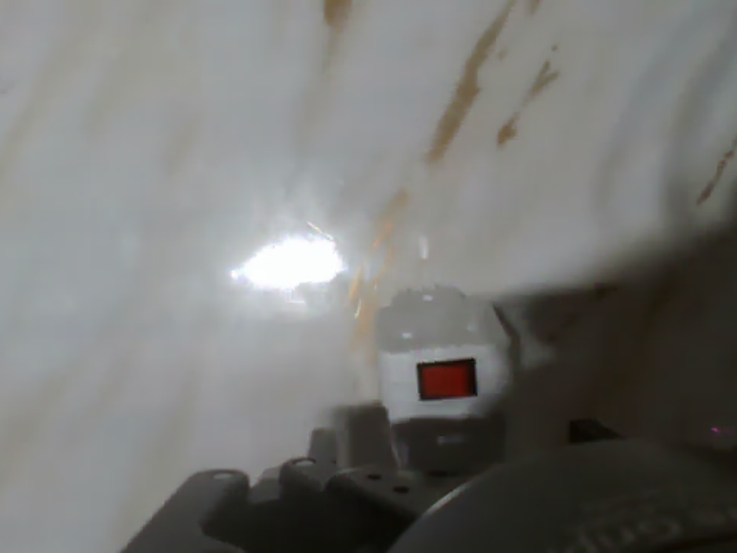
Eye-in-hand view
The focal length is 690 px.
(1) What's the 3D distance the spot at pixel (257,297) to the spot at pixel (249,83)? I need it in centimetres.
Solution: Roughly 8.7 cm.
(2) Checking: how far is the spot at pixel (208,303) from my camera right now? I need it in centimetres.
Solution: Roughly 27.8 cm.
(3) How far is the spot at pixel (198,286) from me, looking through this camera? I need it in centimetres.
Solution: Roughly 27.9 cm.
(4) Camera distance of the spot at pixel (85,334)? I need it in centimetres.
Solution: Roughly 28.1 cm.
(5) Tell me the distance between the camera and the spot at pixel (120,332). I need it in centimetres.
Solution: Roughly 28.0 cm.
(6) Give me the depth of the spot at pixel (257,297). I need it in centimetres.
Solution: Roughly 27.7 cm.
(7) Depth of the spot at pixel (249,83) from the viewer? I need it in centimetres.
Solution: Roughly 28.2 cm.
